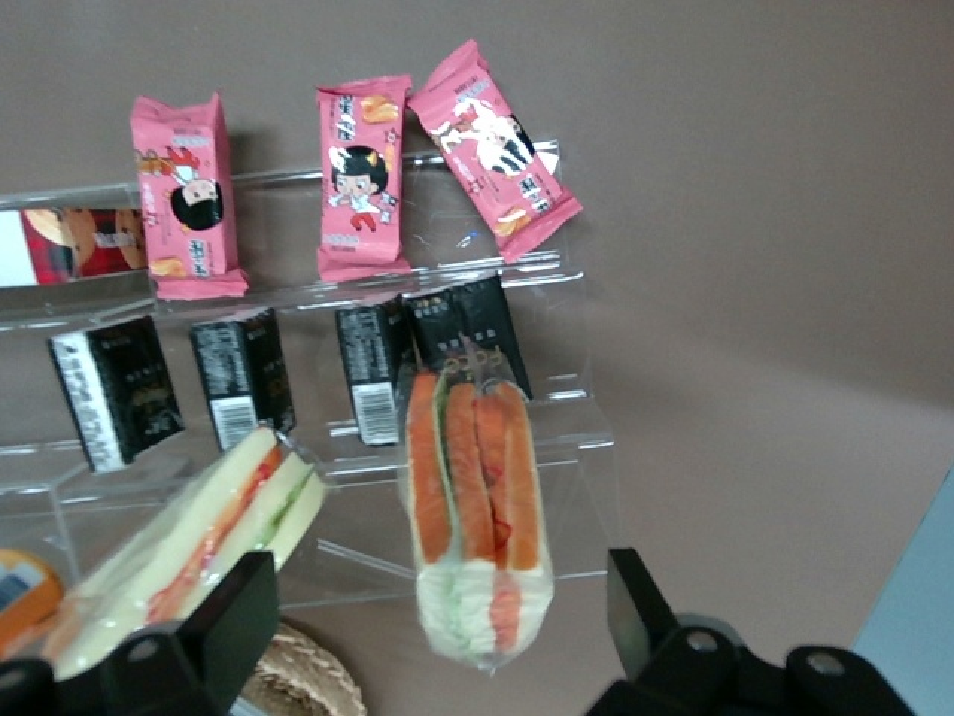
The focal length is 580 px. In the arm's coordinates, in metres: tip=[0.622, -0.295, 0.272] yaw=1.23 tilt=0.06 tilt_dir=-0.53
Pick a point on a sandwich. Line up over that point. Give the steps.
Sandwich: pixel (476, 507)
Going straight down, the gripper lands at: (460, 468)
Offset right in the image ≈ 0.006 m
Offset up in the image ≈ -0.007 m
Image right, in the arm's axes = (cos(yaw), sin(yaw)) = (cos(1.23), sin(1.23)) = (0.334, 0.942)
Image up, in the arm's axes = (-sin(yaw), cos(yaw)) = (-0.942, 0.334)
Move = offset right · image right + offset up · image up = 0.006 · (0.334, 0.942) + (-0.007) · (-0.942, 0.334) = (0.009, 0.003) m
Target = tip + move = (0.622, -0.295) + (0.009, 0.003) = (0.631, -0.292) m
Distance to move = √(0.009² + 0.003²) = 0.009 m
Lined up already (within 0.02 m)? 0.009 < 0.02, so yes
